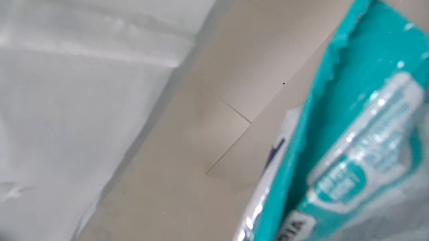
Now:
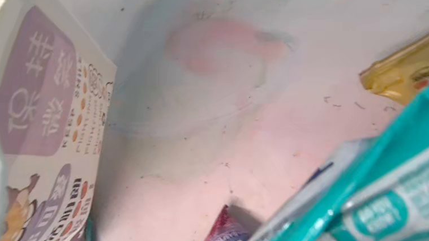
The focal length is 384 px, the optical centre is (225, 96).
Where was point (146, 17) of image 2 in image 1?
out of view
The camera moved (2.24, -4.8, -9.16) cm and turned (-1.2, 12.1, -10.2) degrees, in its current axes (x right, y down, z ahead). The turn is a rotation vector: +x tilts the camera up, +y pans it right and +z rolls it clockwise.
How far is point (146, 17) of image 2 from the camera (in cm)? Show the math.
In image 1: out of view, so can't triangulate
Depth ≈ 53.6 cm
